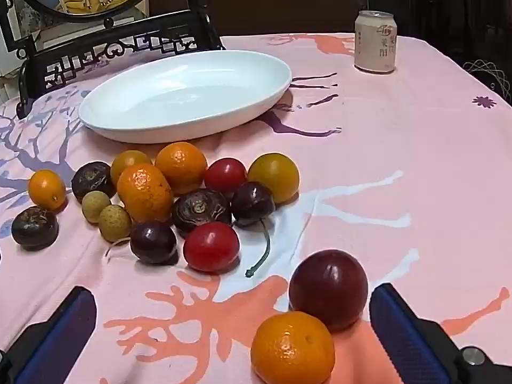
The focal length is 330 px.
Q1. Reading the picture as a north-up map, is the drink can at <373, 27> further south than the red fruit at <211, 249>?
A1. no

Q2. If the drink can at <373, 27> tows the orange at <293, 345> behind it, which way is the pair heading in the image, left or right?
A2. right

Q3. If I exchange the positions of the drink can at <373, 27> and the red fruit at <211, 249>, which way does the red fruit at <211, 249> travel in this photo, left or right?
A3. right

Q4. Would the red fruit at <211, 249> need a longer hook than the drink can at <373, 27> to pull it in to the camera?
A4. no

